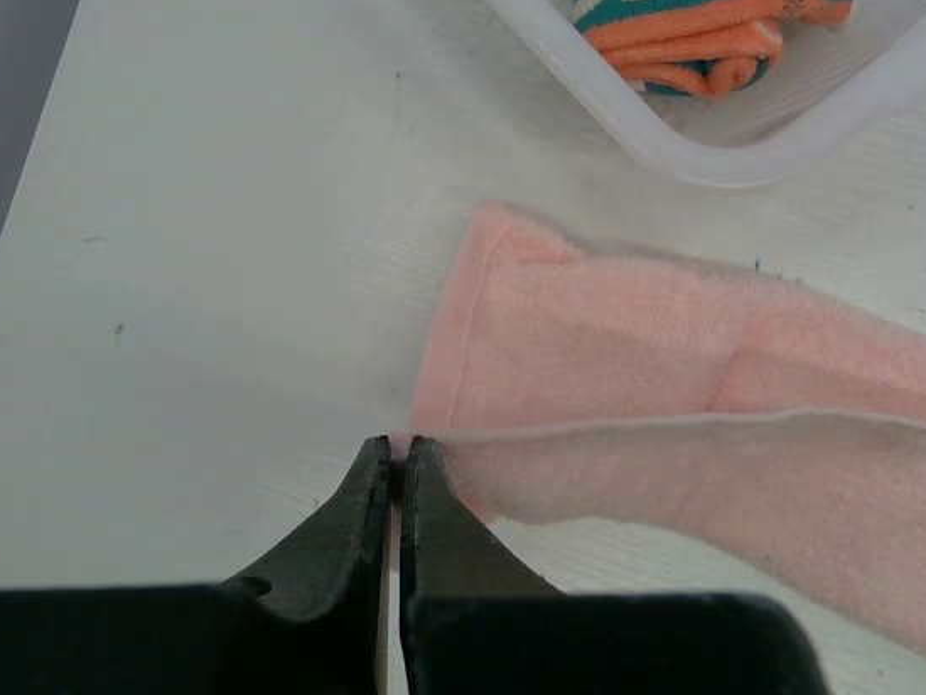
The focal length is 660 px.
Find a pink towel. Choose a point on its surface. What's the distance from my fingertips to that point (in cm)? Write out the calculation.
Where the fingertips would meet: pixel (406, 448), depth ≈ 14.8 cm
Pink towel: pixel (651, 371), depth ≈ 24.7 cm
Ahead = object depth − fingertip depth = 24.7 − 14.8 = 9.9 cm
Right of the fingertips ≈ 8.7 cm
Down from the fingertips ≈ -1.2 cm
Straight-line distance = √(ahead² + right² + down²) = √(9.9² + 8.7² + (-1.2)²) = 13.2 cm
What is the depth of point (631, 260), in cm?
25.4
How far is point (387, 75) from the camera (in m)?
0.311
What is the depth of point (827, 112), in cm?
18.2
